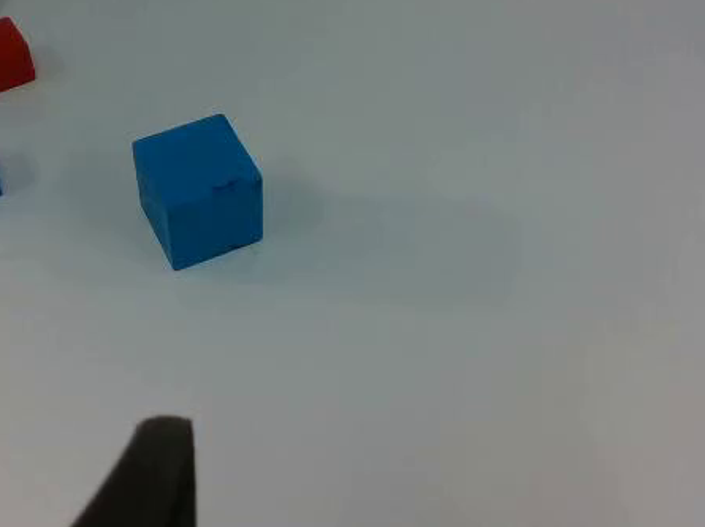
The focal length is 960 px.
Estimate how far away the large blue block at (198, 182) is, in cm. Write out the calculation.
Actual size ≈ 6.8 cm
Endpoints: (179, 125), (222, 254)
Size in the image = √((222 - 179)² + (254 - 125)²) = 136 px
Depth = focal length · actual size / size in the image = 960 · 6.8 / 136 = 48.0 cm
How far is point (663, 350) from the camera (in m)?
0.450
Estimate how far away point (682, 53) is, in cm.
58.7
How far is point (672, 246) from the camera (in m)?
0.490
